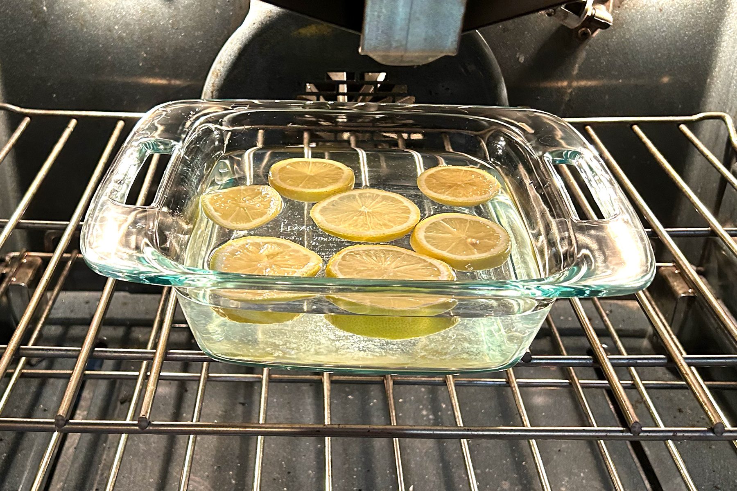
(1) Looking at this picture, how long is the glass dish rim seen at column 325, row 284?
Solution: 0.256 metres
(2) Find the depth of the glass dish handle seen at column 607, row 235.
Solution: 0.523 metres
